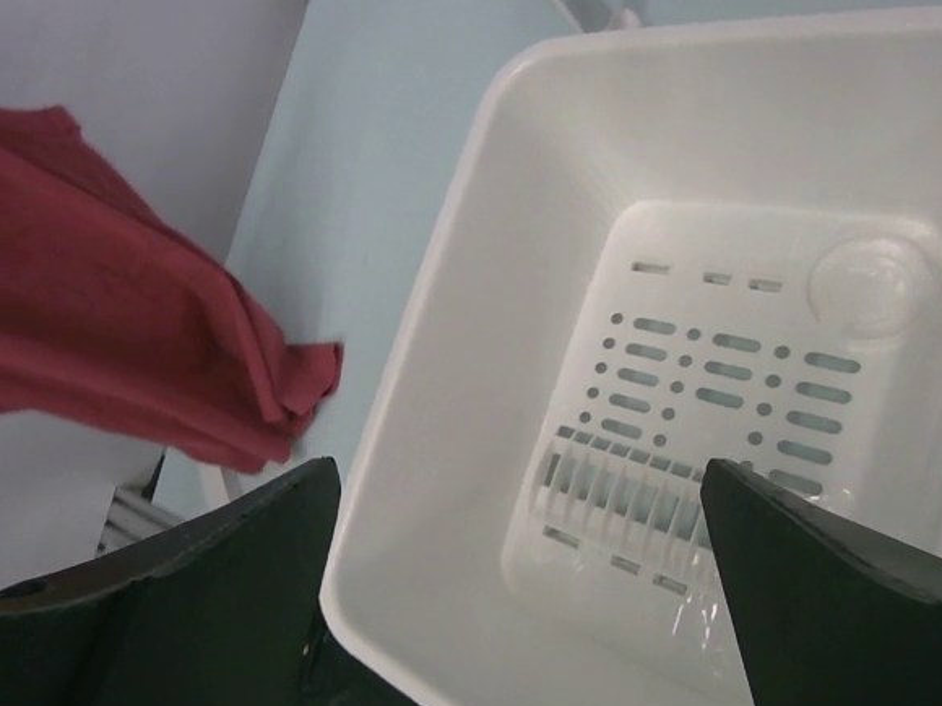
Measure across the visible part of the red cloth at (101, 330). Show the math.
Physical span: about 17.4 cm
Edges: (36, 408), (181, 238)
Span in the image = sqrt((181 - 36)^2 + (408 - 238)^2) = 223 px
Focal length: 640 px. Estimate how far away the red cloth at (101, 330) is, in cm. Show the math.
Distance = focal length * physical span / span in the image = 640 * 17.4 / 223 = 49.9 cm
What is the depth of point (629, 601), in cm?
40.2
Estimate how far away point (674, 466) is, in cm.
40.6
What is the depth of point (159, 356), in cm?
55.1
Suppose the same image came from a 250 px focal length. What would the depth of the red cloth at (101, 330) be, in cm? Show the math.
Distance = focal length * physical span / span in the image = 250 * 17.4 / 223 = 19.5 cm
